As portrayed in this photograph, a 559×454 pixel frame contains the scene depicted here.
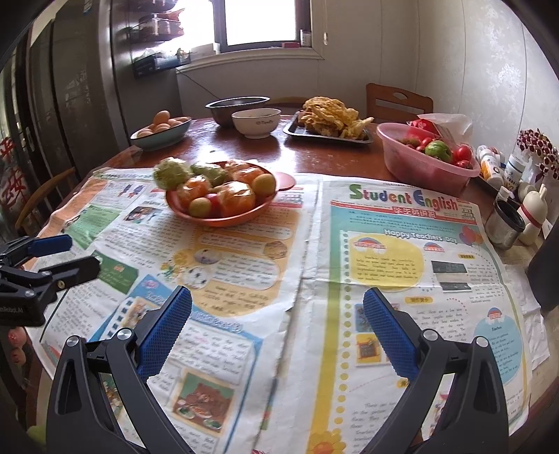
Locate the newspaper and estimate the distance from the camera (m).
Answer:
(401,265), 0.190 m

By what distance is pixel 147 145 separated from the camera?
448 mm

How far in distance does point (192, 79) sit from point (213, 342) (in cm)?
145.4

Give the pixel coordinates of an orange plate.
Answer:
[223,221]

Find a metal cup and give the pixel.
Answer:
[505,224]

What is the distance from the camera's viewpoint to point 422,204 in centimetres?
25.4

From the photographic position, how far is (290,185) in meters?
0.25

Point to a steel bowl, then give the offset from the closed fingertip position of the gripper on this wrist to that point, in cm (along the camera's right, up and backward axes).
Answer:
(237,108), offset (-10.5, 35.8, -36.2)

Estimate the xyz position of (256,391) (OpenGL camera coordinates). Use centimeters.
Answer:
(-1.4, -10.8, -11.4)

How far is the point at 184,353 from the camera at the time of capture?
0.436ft

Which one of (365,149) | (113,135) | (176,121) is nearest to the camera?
(365,149)

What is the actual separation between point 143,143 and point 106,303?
17.48 inches

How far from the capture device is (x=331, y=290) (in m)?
0.18

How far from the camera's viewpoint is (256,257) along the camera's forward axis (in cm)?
20.5

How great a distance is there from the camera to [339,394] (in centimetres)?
11.1

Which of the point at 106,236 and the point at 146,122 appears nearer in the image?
the point at 106,236

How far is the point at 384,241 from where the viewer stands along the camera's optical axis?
21.5 centimetres

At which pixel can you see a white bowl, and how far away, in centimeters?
[257, 122], 41.7 centimeters

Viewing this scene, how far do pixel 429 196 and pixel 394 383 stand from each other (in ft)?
0.85

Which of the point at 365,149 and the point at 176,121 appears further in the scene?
the point at 176,121

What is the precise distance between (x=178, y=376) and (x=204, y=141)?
50.3 cm

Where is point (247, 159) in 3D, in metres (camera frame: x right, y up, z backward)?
(-0.055, 0.133, -0.382)
